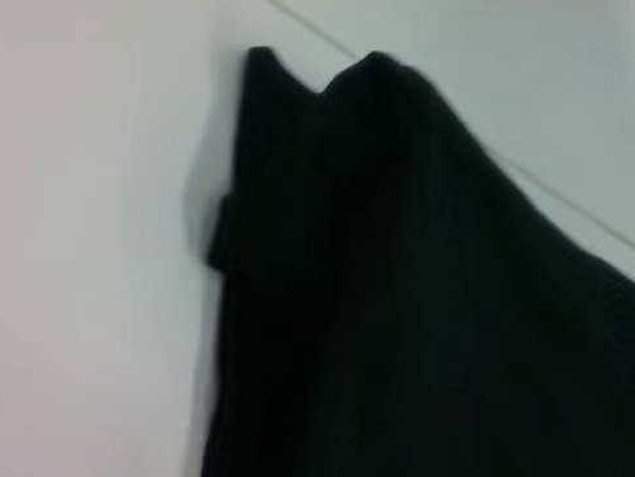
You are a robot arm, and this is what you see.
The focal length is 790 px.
sensor-to-surface at x=86, y=78 distance (mm): 265
line length the surface at x=482, y=265 to the surface at x=90, y=219 (mm): 190
the surface at x=513, y=20 / the surface at x=166, y=475 distance (mm): 442
distance camera to the surface at x=513, y=20 (mm): 559
depth of the surface at x=90, y=219 (mm): 241
lens-to-surface at x=482, y=265 distance (mm): 363
